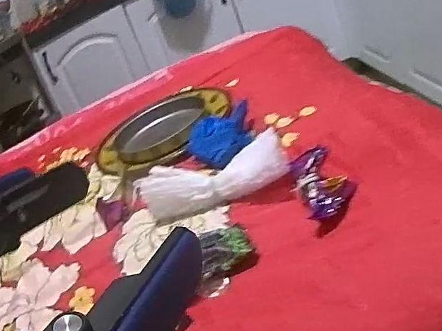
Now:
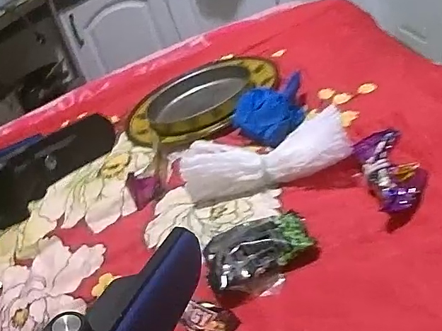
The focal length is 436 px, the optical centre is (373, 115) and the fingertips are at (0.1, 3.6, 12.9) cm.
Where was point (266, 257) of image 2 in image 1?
[212, 263]
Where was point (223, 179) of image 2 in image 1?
[179, 199]
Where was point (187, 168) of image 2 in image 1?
[146, 191]
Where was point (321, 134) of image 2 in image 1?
[261, 154]
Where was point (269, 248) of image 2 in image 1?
[214, 255]
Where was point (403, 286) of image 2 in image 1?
[328, 283]
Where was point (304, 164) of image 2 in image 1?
[246, 182]
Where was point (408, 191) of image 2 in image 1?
[334, 200]
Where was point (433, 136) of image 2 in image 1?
[362, 150]
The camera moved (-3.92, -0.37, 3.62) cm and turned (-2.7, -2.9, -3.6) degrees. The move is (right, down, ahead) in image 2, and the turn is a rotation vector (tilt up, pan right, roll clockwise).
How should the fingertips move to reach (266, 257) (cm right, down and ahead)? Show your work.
In image 1: (212, 263)
Lens distortion: too large to triangulate
Depth by eye ≈ 25.6 cm
Right of the camera ≈ -6.7 cm
Down from the camera ≈ 8.8 cm
From the fingertips = (right, down, depth) − fingertips = (-6.7, 8.8, 25.6) − (0.1, 3.6, 12.9) = (-6.8, 5.2, 12.7) cm
Between the fingers? no
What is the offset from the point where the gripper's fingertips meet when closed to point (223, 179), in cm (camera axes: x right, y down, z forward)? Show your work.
In image 1: (179, 199)
Lens distortion: too large to triangulate
Depth by eye ≈ 32.7 cm
Right of the camera ≈ -11.8 cm
Down from the camera ≈ 5.0 cm
From the fingertips = (right, down, depth) − fingertips = (-11.8, 5.0, 32.7) − (0.1, 3.6, 12.9) = (-11.9, 1.4, 19.8) cm
Between the fingers? no
